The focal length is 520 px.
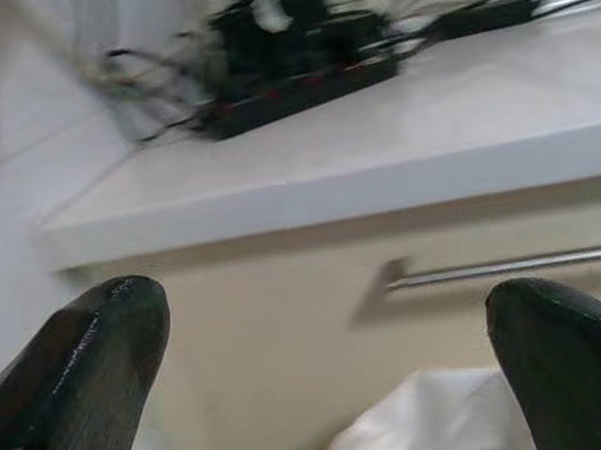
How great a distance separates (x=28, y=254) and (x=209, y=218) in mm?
137

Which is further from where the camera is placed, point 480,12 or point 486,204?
point 480,12

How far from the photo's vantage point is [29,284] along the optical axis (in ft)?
1.209

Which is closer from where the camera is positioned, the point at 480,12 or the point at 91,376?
the point at 91,376

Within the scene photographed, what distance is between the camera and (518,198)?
351mm

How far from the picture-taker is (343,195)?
350 millimetres

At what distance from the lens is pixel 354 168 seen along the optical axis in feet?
1.133

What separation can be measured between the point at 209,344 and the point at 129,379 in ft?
1.198

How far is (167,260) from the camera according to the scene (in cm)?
40.0

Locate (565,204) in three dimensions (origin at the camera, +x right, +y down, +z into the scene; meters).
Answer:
(0.178, -0.013, 0.350)

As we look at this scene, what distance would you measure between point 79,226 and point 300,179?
0.169m

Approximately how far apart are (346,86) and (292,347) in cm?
29.8

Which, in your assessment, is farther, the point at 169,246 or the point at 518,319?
the point at 169,246

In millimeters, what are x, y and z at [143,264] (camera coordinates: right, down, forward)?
(-124, 31, 404)

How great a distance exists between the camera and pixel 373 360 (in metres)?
0.425

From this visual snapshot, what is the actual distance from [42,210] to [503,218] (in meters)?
0.342

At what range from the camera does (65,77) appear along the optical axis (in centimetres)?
45.6

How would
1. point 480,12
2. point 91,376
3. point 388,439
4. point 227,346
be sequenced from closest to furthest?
1. point 91,376
2. point 388,439
3. point 227,346
4. point 480,12

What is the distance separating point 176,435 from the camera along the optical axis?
0.486 metres

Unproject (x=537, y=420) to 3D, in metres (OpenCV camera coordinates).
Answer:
(0.040, 0.033, 0.086)

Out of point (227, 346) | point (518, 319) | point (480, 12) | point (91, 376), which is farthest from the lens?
point (480, 12)

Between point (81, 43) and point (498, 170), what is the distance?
386mm

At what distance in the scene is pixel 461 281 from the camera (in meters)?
0.362
